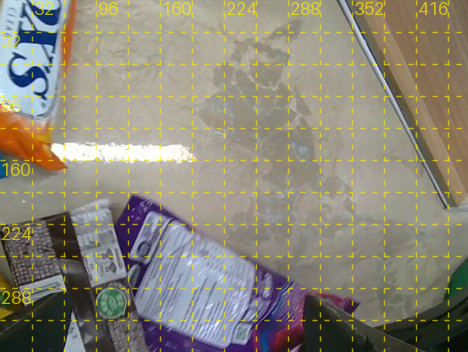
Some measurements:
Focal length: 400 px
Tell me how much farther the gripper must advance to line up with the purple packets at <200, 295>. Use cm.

5.0 cm

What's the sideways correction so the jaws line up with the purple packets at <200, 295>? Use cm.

right by 0.5 cm

